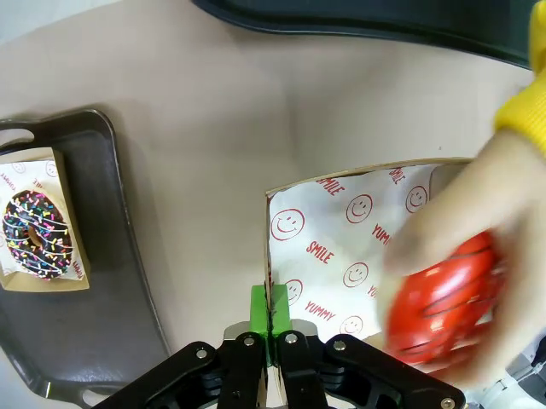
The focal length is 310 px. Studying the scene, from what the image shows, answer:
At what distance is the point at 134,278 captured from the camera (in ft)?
0.997

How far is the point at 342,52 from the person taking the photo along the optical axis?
0.267 metres

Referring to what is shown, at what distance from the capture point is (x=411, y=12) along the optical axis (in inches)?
10.16

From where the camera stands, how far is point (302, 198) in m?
0.147

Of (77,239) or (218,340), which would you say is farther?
(218,340)

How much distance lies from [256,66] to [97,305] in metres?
0.311

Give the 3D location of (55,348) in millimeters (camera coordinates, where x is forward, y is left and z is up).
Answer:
(321, 300, -193)

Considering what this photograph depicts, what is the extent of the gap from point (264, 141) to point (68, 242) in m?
0.209

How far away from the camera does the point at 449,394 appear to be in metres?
0.065

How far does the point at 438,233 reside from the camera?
10.7cm

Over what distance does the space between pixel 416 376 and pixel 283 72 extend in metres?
0.262

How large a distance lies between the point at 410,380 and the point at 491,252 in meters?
0.091

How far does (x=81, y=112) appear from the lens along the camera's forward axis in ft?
0.762

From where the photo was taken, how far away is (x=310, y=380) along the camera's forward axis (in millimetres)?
77

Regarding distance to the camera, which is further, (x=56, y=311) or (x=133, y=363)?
(x=133, y=363)

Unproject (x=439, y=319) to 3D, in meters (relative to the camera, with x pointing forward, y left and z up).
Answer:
(0.134, -0.085, -0.056)

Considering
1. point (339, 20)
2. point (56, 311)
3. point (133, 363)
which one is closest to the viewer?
point (339, 20)

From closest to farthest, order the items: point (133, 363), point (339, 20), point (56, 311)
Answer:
point (339, 20) < point (56, 311) < point (133, 363)

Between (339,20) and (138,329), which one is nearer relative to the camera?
(339,20)

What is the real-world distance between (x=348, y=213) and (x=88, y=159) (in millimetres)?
248

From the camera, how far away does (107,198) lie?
27.4cm

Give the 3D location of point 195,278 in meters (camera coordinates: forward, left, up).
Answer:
(0.317, 0.082, -0.074)

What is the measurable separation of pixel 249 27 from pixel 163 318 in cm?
31.9
